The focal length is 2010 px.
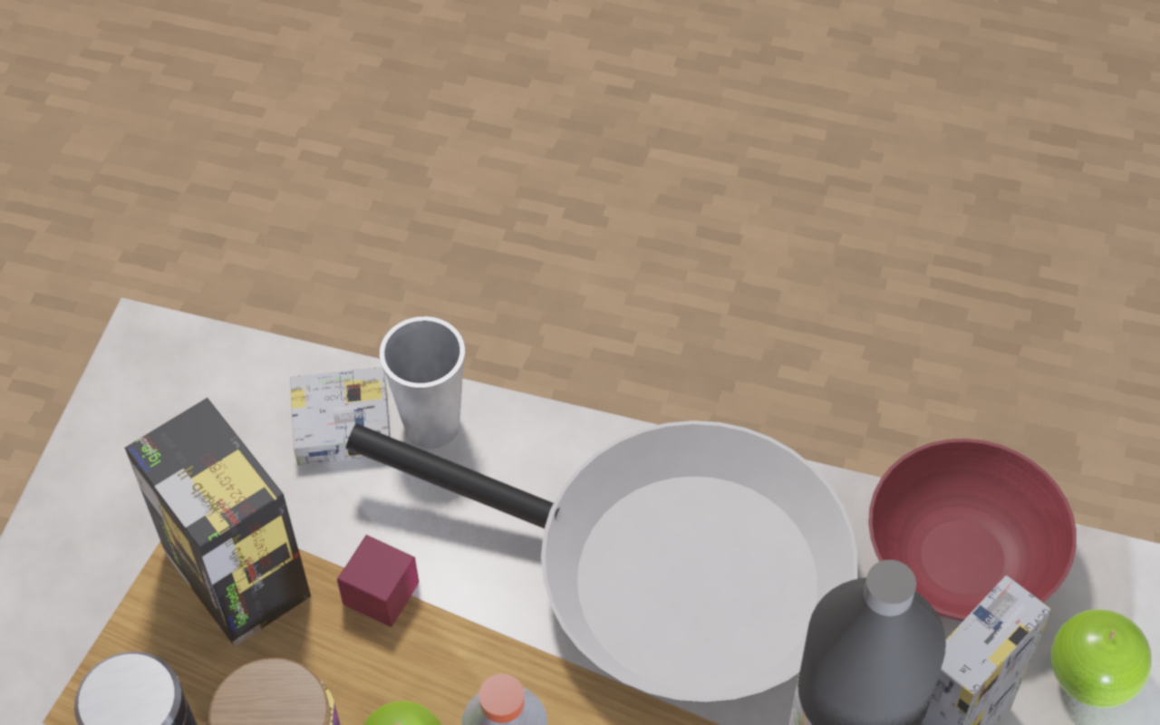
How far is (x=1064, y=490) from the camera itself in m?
2.594

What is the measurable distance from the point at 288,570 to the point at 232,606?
0.049 meters

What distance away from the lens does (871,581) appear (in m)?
1.213

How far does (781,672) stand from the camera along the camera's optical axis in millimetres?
1486

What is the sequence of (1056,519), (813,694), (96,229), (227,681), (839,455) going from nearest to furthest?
1. (813,694)
2. (227,681)
3. (1056,519)
4. (839,455)
5. (96,229)

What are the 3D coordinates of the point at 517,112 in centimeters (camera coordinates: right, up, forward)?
(-9.3, 36.8, 295.7)

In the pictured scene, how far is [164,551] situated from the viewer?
157.7 cm

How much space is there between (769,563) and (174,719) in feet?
1.549

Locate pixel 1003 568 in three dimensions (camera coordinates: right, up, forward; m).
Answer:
(0.329, -0.160, 1.561)

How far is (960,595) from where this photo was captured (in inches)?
60.95

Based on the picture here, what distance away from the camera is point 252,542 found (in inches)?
56.80

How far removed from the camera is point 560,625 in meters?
1.542

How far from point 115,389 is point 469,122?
1.353 metres

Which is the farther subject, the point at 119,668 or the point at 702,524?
the point at 702,524

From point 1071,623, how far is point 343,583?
21.36 inches

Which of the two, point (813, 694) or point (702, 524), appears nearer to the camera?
point (813, 694)

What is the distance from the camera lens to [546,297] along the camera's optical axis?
2.772 metres
